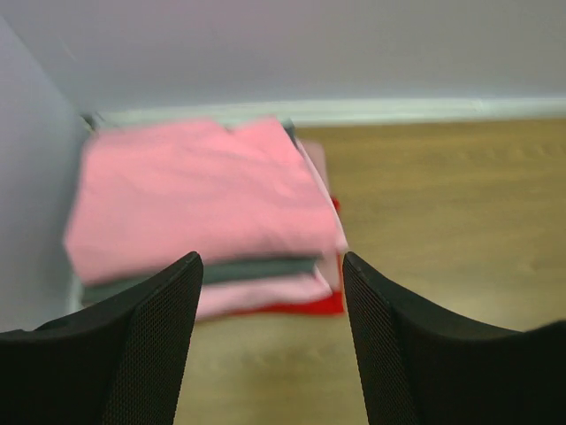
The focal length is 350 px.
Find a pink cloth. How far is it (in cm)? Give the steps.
Pixel: (250, 199)
Opposite edges: (74, 210), (315, 180)
Apparent size = sqrt((315 - 74)^2 + (210 - 180)^2) = 243 px
Physical size: about 24.3 cm
Depth = focal length * physical size / apparent size = 350 * 24.3 / 243 = 35.0 cm
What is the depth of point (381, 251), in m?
0.44
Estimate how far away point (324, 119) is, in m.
0.52
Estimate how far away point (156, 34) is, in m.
0.40
